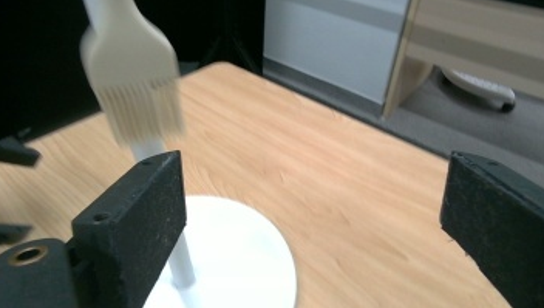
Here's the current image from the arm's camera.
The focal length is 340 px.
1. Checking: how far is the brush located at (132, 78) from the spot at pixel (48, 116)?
1.38 m.
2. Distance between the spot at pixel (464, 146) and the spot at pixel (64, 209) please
1.52 m.
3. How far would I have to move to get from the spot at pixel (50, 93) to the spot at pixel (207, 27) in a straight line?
0.75 m.
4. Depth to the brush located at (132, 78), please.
0.17 m.
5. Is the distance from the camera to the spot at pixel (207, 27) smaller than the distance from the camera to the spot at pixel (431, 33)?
No.
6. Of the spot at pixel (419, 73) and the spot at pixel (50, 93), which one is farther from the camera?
The spot at pixel (419, 73).
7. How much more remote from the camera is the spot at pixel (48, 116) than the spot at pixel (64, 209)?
0.91 m.
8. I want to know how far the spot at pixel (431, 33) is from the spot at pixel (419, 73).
0.45 m.
